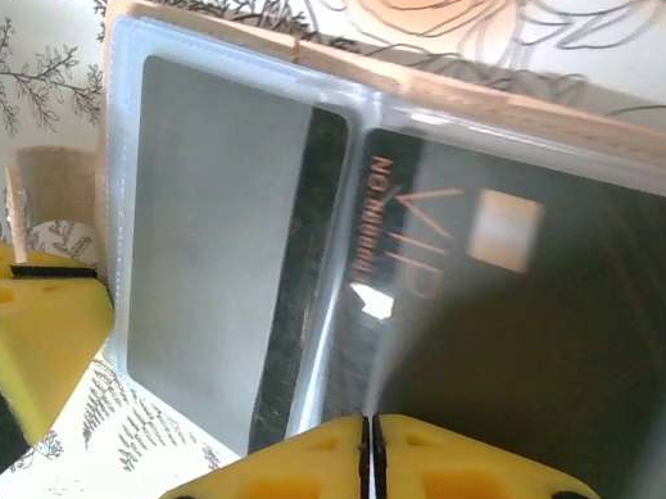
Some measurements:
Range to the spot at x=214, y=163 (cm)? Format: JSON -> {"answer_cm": 10.7}
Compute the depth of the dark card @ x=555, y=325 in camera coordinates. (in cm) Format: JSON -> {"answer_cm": 7.6}
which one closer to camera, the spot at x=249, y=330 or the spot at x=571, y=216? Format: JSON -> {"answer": "spot at x=571, y=216"}
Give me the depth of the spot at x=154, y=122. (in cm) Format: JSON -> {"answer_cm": 11.5}
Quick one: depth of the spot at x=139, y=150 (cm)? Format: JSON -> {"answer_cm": 12.1}
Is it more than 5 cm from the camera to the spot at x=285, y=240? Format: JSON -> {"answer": true}
